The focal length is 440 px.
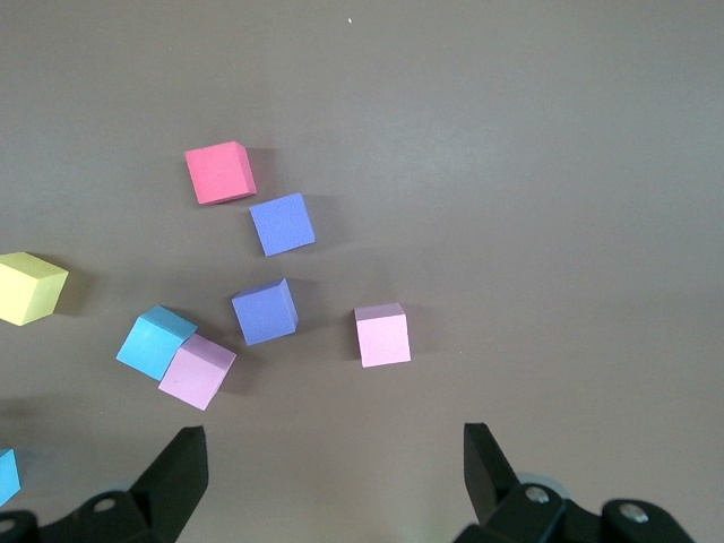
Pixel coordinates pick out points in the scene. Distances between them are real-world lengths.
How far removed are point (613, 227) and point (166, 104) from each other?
603 millimetres

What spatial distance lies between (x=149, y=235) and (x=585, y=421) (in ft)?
2.159

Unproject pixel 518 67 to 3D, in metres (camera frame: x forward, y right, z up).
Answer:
(0.550, 0.195, 0.261)

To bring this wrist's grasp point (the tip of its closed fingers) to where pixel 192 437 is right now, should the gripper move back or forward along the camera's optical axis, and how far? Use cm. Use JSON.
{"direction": "back", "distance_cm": 2.3}

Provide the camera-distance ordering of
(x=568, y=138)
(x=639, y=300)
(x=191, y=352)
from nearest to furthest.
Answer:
(x=191, y=352), (x=568, y=138), (x=639, y=300)

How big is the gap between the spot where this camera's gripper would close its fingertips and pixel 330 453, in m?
0.500

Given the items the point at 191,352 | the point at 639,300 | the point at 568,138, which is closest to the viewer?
the point at 191,352

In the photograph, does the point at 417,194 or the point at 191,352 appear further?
the point at 417,194

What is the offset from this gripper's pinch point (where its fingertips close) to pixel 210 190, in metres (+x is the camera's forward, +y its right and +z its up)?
(0.336, -0.165, 0.154)

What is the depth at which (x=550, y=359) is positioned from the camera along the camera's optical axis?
615mm

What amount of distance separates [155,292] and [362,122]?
13.72 inches

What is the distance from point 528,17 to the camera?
0.541m

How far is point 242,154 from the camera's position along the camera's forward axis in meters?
0.515

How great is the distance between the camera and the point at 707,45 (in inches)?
21.94

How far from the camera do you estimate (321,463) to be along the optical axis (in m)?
0.624

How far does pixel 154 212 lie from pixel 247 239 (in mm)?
122

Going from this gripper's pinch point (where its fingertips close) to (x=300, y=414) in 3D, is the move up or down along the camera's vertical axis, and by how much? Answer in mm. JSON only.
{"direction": "down", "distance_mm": 138}

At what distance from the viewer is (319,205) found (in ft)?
1.859

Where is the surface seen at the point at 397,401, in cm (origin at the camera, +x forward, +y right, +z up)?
(61.4, 4.6, -17.9)

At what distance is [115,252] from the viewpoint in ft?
1.848

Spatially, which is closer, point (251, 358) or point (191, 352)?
point (191, 352)

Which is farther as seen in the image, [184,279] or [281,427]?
[281,427]

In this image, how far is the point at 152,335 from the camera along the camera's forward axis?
0.523 metres

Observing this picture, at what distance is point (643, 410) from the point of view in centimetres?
63.4

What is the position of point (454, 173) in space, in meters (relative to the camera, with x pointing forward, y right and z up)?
(0.568, 0.116, 0.129)

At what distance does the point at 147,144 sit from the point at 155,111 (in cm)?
4.1

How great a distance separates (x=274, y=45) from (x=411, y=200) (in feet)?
0.834
